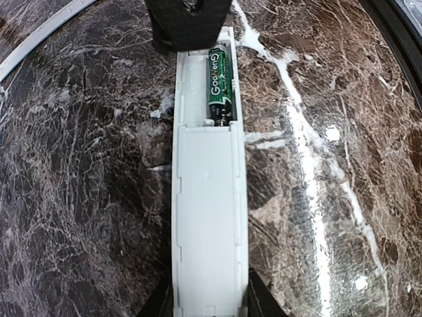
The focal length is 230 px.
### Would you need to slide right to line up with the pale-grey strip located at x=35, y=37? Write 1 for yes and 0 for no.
0

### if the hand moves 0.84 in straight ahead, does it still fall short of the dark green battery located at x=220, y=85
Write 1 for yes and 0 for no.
1

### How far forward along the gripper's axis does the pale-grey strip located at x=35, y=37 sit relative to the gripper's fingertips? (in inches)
That'd be 5.1 in.

